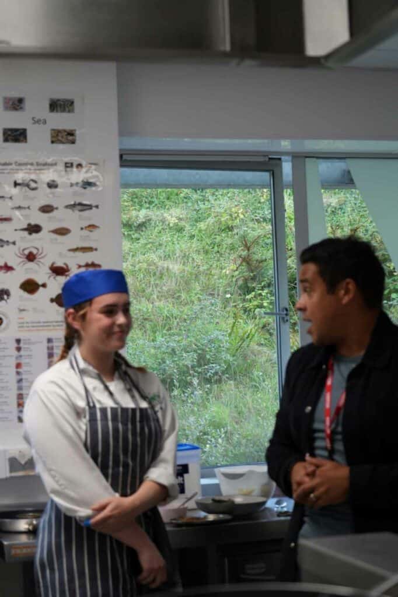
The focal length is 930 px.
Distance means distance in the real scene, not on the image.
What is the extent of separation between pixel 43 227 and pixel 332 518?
1.56 m

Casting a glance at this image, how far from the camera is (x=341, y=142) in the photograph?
12.6ft

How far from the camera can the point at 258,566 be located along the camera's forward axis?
10.5ft

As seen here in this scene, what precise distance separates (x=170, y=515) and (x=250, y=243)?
1325 mm

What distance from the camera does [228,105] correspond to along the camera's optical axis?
363 cm

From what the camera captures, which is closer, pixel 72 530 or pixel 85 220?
pixel 72 530

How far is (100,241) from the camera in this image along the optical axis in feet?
11.0

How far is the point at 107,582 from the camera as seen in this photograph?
2408mm

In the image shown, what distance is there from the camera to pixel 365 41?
2623 millimetres

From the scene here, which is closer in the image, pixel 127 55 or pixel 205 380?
pixel 127 55

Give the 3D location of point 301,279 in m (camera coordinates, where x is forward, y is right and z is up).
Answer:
(2.40, 0.26, 0.05)

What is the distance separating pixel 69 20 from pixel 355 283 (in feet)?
5.11

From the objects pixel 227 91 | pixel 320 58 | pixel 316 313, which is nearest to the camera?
pixel 316 313

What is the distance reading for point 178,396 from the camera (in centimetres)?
389

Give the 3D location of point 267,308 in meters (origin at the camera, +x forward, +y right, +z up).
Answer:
(4.02, 0.30, -0.04)

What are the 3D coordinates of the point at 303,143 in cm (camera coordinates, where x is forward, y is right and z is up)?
(380, 43, 64)

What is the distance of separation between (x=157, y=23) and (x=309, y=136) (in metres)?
0.83

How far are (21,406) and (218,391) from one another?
98 cm

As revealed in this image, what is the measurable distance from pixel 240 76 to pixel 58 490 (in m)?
1.93

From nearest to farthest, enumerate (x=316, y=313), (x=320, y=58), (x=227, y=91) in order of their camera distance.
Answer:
1. (x=316, y=313)
2. (x=320, y=58)
3. (x=227, y=91)

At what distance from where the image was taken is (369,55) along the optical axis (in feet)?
11.5

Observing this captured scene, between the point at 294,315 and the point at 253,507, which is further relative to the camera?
the point at 294,315

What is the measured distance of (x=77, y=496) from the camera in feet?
7.82
